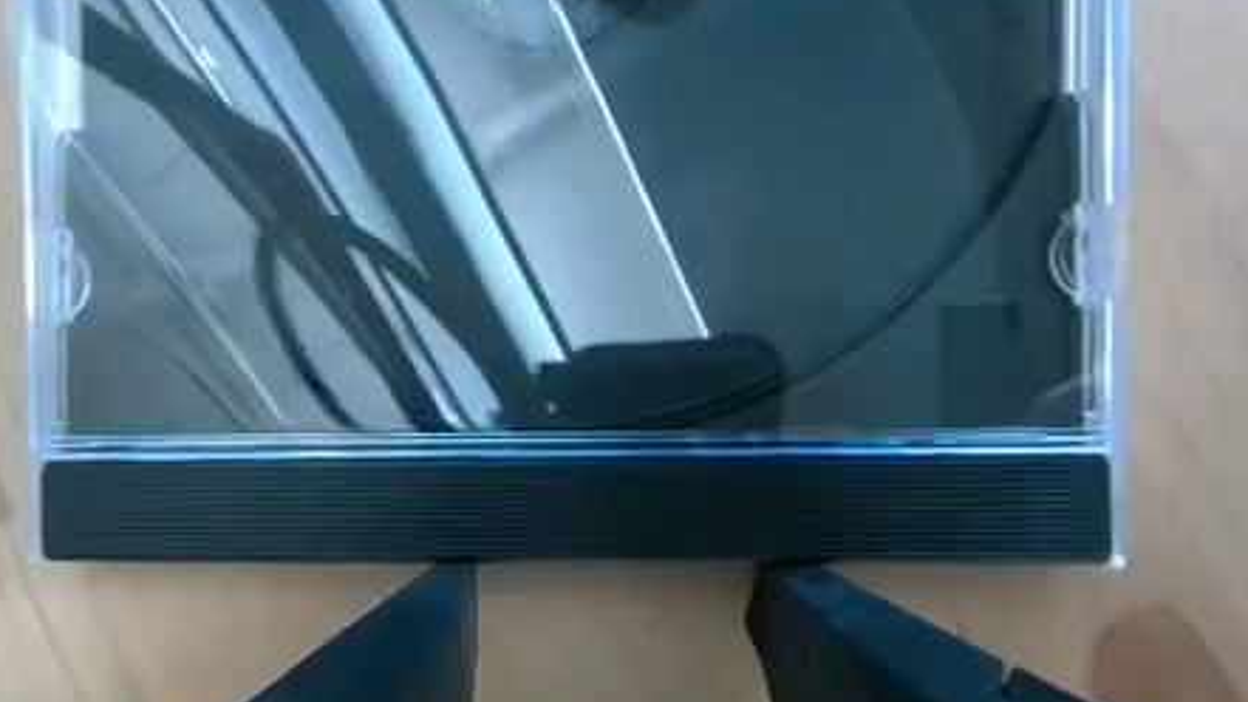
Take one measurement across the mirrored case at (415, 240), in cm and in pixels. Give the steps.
Real size ≈ 12.2 cm
Edges: (32, 240), (1122, 240)
Size in pixels = 1122 − 32 = 1090 px
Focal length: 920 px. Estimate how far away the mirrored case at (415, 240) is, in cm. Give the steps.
Distance = focal length × real size / size in pixels = 920 × 12.2 / 1090 = 10.3 cm
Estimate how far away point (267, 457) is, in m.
0.102
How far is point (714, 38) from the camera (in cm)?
10.3
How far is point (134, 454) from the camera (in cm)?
10.3
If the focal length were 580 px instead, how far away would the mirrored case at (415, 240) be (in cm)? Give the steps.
Distance = focal length × real size / size in pixels = 580 × 12.2 / 1090 = 6.5 cm
